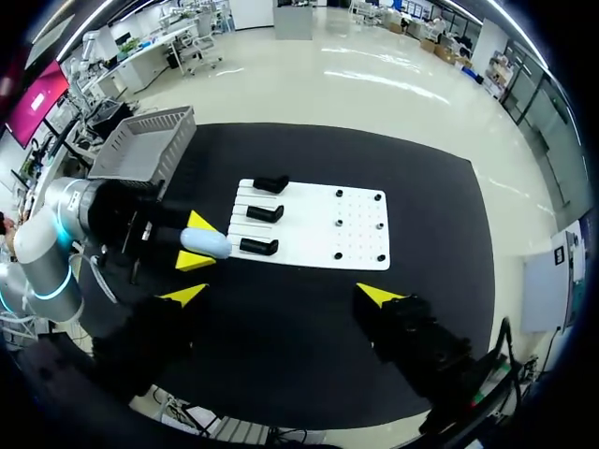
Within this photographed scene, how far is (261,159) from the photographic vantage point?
16.47 inches

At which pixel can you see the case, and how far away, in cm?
[207,241], 17.7 cm

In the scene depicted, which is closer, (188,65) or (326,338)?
(326,338)

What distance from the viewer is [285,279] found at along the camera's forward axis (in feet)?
1.055

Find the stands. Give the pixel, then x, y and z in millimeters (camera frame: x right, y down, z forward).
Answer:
[264, 213], at (-41, -8, 339)

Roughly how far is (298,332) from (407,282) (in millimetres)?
217

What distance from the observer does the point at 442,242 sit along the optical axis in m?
0.330

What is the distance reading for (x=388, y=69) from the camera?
2026 millimetres

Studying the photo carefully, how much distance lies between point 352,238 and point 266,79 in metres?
2.280

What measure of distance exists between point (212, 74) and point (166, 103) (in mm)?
763

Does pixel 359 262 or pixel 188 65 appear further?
pixel 188 65

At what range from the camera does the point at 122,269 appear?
32.6 cm

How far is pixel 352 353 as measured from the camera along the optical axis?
10.48 inches

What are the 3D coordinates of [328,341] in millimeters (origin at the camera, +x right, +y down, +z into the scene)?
(65, 204, 277)

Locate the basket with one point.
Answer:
(145, 140)

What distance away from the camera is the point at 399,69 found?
2054 mm

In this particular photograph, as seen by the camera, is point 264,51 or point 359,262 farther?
point 264,51

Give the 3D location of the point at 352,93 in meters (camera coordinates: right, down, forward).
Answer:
(0.682, -1.343, 1.728)

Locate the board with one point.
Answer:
(309, 210)

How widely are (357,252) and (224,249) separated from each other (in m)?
0.237

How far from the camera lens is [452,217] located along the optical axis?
0.350 meters
